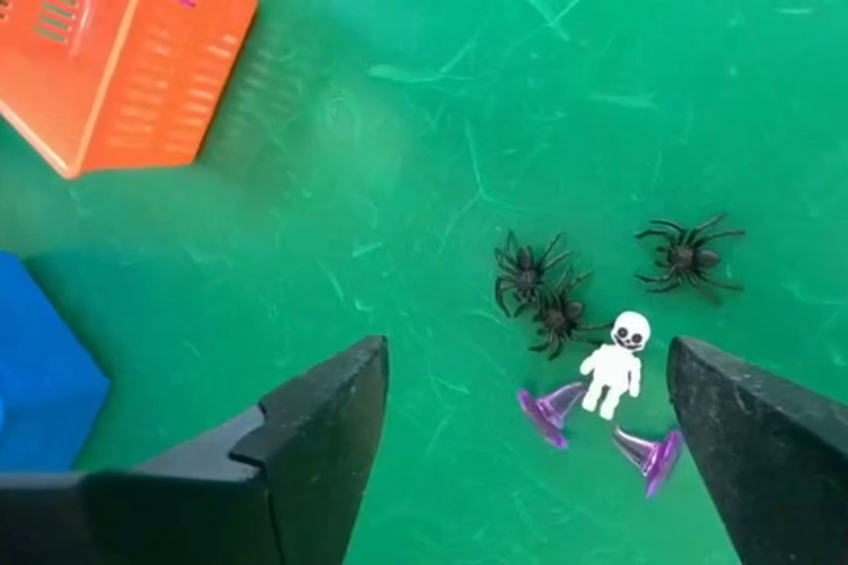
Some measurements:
the black plastic spider at (689, 258) left/right from fingers ... 5.3 cm to the right
